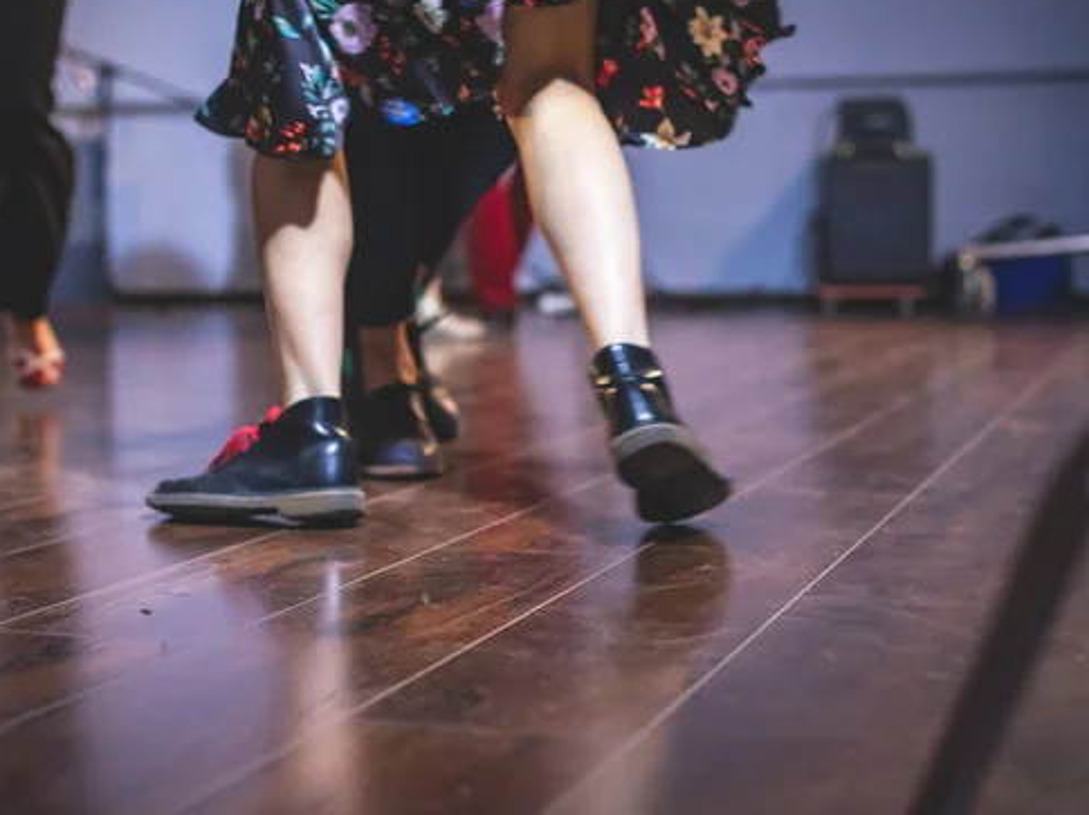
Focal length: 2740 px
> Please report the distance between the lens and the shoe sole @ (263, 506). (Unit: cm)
336.6 centimetres or so.
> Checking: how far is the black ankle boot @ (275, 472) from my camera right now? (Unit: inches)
It's roughly 133.6 inches from the lens.
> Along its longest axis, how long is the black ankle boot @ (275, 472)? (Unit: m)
close to 0.259 metres
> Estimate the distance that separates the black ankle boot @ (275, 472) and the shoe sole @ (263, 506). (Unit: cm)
I'd say 5.1 centimetres.
